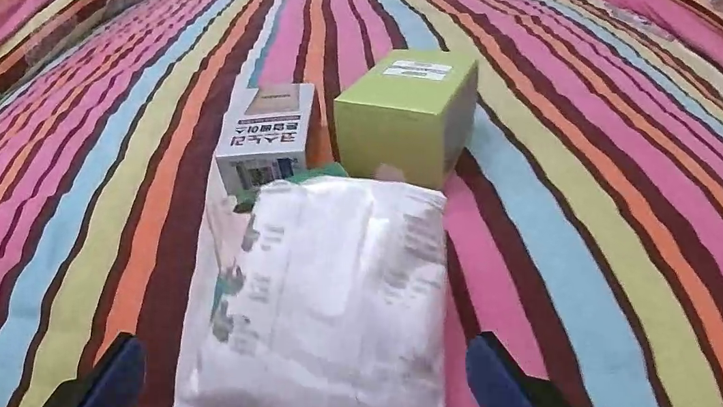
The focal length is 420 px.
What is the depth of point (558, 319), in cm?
14.3
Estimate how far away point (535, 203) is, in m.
0.194
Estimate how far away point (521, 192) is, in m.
0.201
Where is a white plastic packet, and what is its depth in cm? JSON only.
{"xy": [318, 363], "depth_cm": 11.9}
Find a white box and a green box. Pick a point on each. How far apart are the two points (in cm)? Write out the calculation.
White box: pixel (269, 126), depth ≈ 22.3 cm
Green box: pixel (405, 117), depth ≈ 18.7 cm
Difference across the image ≈ 6.6 cm
Depth difference = 22.3 - 18.7 = 3.6 cm
Total distance = √(difference across the image² + depth difference²) = √(6.6² + 3.6²) = 7.5 cm
